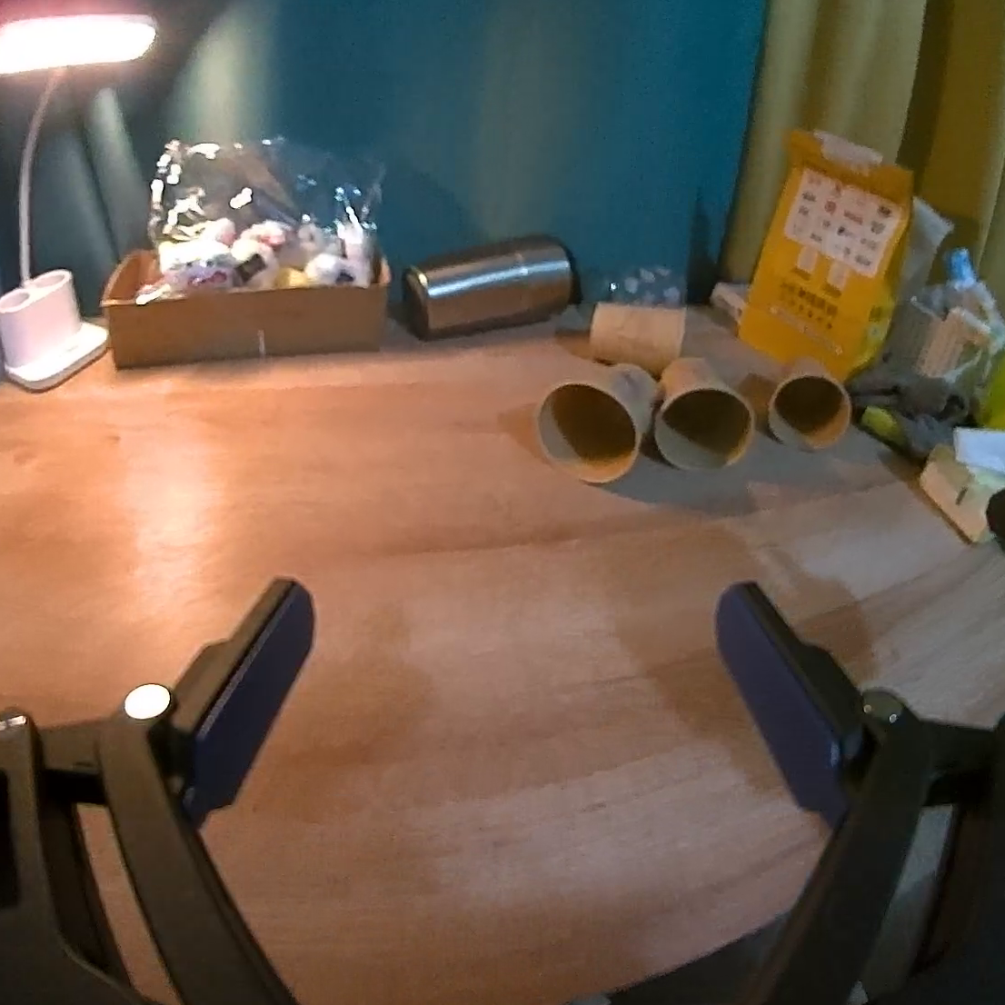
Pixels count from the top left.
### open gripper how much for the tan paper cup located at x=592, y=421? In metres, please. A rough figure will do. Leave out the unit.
0.08

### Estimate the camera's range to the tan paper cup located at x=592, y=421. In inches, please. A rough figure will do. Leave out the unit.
16

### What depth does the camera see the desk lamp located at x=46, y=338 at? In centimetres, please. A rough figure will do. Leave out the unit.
38

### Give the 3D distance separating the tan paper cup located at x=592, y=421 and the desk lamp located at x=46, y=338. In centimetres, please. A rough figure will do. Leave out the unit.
49

